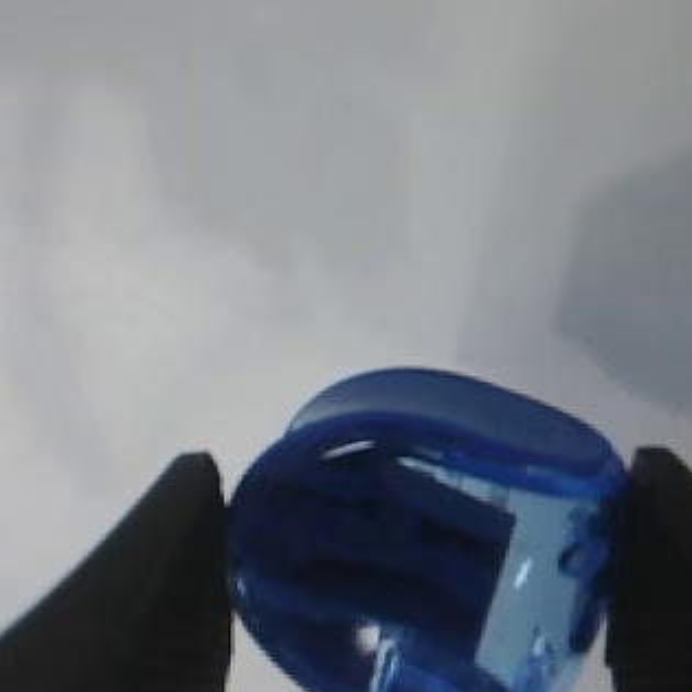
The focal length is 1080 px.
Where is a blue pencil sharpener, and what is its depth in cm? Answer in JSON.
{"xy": [418, 543], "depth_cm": 10.7}
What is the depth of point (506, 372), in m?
0.166
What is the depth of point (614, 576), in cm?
11.2
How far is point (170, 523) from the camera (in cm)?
9.8
